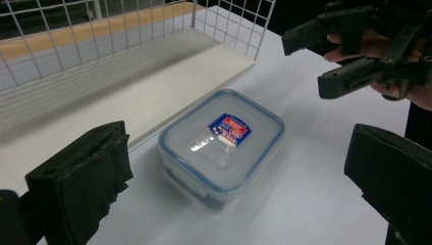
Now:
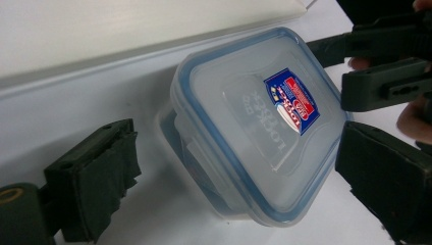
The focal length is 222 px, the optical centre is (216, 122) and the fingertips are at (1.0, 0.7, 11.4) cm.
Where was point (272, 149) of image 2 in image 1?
[218, 160]
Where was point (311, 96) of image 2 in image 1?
[244, 122]
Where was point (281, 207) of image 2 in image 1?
[227, 187]
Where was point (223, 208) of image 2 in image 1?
[216, 205]
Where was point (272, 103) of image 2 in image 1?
[214, 136]
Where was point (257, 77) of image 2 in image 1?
[203, 125]
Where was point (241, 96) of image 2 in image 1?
[195, 139]
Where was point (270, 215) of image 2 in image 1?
[220, 193]
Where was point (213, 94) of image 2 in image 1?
[179, 144]
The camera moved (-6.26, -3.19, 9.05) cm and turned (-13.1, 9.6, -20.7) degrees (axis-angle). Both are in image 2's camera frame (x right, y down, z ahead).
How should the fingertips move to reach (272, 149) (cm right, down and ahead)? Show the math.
In image 1: (218, 160)
Lens distortion: small
With the camera's turn undone = (218, 160) rotated by (13.1, -9.6, 20.7) degrees = (177, 102)
Shift in x = 177 - 272 = -95 px
Pixels from centre = 177 - 216 = -39 px
Depth = (focal length · move right - pixels from centre · move ahead) / shift = (222 · (-6.26) - (-39) · 9.05) / (-95) = (-1389.72 - (-352.95)) / (-95) = -1036.77 / (-95) = 10.9 cm
Right of the camera = (x - centre x) · depth / focal length = (272 - 216) · 10.9 / 222 = 2.7 cm
Down from the camera = (y - centre y) · depth / focal length = (149 - 122) · 10.9 / 222 = 1.3 cm
From the fingertips = (right, down, depth) - fingertips = (2.7, 1.3, 10.9) - (1.0, 0.7, 11.4) = (1.7, 0.6, -0.5) cm
Between the fingers? yes
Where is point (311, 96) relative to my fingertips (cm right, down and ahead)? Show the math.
In image 1: (244, 122)
Lens distortion: small
With the camera's turn undone = (244, 122) rotated by (13.1, -9.6, 20.7) degrees = (215, 75)
Shift in x = 215 - 311 = -96 px
Pixels from centre = 215 - 216 = -1 px
Depth = (focal length · move right - pixels from centre · move ahead) / shift = (222 · (-6.26) - (-1) · 9.05) / (-96) = (-1389.72 - (-9.05)) / (-96) = -1380.67 / (-96) = 14.4 cm
Right of the camera = (x - centre x) · depth / focal length = (311 - 216) · 14.4 / 222 = 6.2 cm
Down from the camera = (y - centre y) · depth / focal length = (96 - 122) · 14.4 / 222 = -1.7 cm
From the fingertips = (right, down, depth) - fingertips = (6.2, -1.7, 14.4) - (1.0, 0.7, 11.4) = (5.2, -2.4, 3.0) cm
Between the fingers? no
